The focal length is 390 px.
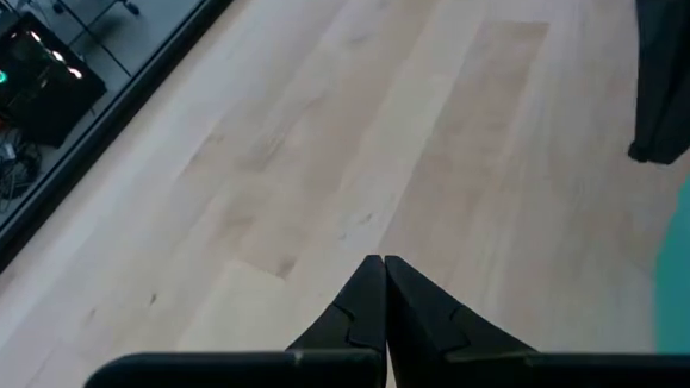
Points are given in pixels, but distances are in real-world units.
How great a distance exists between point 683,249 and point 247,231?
252 mm

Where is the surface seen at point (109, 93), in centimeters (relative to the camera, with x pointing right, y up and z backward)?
(-139.1, 59.3, -226.6)

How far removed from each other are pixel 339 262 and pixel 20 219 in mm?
303

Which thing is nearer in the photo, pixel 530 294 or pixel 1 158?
pixel 530 294

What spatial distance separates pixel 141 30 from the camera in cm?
256.6

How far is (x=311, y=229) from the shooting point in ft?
0.852

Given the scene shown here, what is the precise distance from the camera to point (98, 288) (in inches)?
11.38

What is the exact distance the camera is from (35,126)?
2.029 metres

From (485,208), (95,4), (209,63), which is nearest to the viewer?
(485,208)

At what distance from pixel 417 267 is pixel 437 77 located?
0.154 meters

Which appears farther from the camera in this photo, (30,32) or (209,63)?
(30,32)

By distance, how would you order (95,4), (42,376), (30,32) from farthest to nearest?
1. (95,4)
2. (30,32)
3. (42,376)

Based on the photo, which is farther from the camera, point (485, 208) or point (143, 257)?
point (143, 257)

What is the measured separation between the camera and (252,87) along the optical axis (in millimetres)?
363

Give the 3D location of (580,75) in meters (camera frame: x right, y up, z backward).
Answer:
(0.159, 0.080, -0.259)

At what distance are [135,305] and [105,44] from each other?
2.976m

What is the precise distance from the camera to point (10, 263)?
33.6cm

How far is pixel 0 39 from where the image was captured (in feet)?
6.075

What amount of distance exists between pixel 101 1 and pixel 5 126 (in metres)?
1.243

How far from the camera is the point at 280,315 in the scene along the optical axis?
0.764 ft

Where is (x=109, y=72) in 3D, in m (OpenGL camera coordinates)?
(-1.460, 0.755, -2.379)

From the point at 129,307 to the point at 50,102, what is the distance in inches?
93.05

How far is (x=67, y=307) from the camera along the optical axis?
288 millimetres
